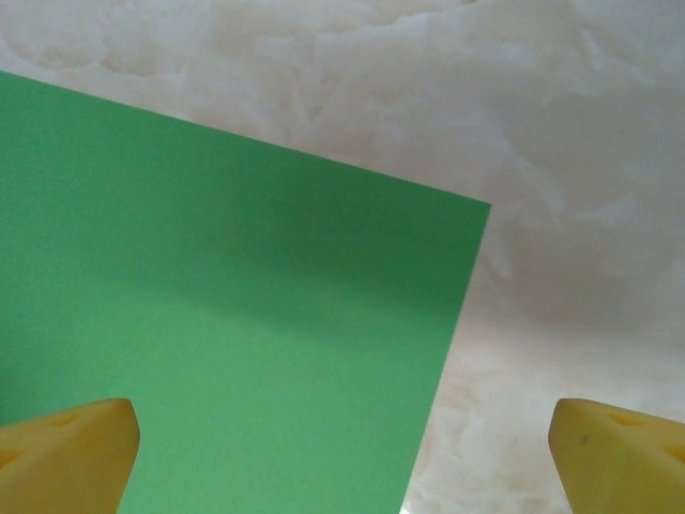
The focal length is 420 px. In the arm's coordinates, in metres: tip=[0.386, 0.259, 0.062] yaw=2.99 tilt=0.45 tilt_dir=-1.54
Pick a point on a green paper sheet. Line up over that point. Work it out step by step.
Green paper sheet: pixel (262, 291)
Where the gripper would land: (357, 364)
Offset right in the picture ≈ -0.032 m
Offset up in the picture ≈ 0.025 m
Picture right, in the arm's axes = (cos(yaw), sin(yaw)) = (cos(2.99), sin(2.99)) = (-0.989, 0.151)
Picture up, in the arm's axes = (-sin(yaw), cos(yaw)) = (-0.151, -0.989)
Move = offset right × picture right + offset up × picture up = -0.032 × (-0.989, 0.151) + 0.025 × (-0.151, -0.989) = (0.028, -0.030) m
Goal = tip + move = (0.386, 0.259) + (0.028, -0.030) = (0.414, 0.229) m
Distance to move = √(0.028² + (-0.030)²) = 0.041 m
Lined up already (within 0.02 m)? 0.041 ≥ 0.02, so no
